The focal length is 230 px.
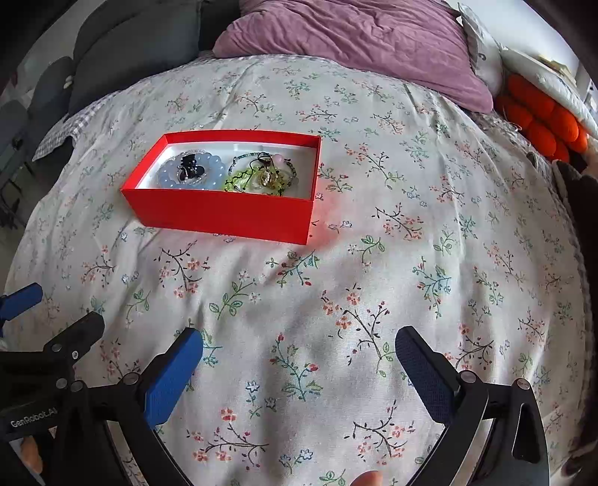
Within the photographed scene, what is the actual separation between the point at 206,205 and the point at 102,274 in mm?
142

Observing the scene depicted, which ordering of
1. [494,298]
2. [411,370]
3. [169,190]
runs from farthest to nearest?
[494,298]
[169,190]
[411,370]

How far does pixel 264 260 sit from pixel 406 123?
32.0cm

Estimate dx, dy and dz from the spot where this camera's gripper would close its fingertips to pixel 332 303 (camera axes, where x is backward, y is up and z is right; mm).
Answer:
(-46, 5, 24)

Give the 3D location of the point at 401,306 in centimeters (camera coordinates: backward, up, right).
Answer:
(-17.9, -3.6, 8.6)

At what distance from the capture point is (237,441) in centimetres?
12.6

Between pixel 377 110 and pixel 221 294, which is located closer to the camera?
pixel 221 294

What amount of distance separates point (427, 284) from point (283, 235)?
0.453ft

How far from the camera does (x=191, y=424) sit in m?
0.127

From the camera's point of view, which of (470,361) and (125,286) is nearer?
(470,361)

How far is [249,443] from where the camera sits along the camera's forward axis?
12.6 centimetres

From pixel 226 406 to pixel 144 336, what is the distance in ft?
0.298

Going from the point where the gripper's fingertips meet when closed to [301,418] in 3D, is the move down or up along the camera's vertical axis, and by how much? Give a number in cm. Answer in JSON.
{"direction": "down", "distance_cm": 7.1}

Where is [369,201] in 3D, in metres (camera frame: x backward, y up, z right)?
(-0.230, 0.065, 0.073)

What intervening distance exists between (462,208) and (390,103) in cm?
22.1

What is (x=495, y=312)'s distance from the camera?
16.9cm

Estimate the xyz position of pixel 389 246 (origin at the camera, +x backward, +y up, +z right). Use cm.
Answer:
(-20.0, 1.5, 8.1)

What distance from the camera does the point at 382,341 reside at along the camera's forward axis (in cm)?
16.6

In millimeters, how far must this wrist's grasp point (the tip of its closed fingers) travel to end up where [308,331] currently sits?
41

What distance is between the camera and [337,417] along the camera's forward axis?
13.4 cm

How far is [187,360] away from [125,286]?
0.147 metres

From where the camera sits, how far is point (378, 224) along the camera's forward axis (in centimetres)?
21.8

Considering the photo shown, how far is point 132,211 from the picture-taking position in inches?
8.17

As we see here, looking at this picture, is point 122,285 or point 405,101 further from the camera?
point 405,101

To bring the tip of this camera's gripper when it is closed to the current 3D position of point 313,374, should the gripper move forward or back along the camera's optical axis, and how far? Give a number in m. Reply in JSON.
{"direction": "forward", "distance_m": 0.023}

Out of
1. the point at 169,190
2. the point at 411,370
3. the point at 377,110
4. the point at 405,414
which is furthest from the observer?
the point at 377,110

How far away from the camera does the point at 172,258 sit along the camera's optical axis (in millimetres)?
187
